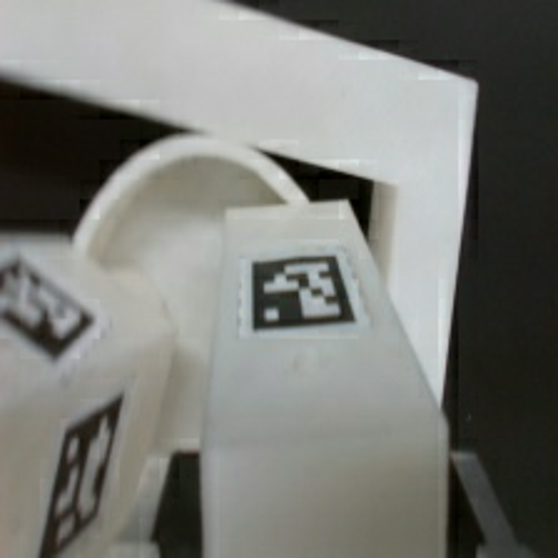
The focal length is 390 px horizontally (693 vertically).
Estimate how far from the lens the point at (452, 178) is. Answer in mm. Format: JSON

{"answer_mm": 116}

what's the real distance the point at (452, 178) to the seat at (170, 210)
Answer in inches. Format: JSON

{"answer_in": 3.6}

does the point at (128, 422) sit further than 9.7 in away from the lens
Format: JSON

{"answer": false}

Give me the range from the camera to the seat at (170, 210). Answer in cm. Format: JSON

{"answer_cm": 13.6}

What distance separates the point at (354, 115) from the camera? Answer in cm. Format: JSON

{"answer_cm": 11.4}

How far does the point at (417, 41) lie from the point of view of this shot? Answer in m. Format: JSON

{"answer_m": 0.140}

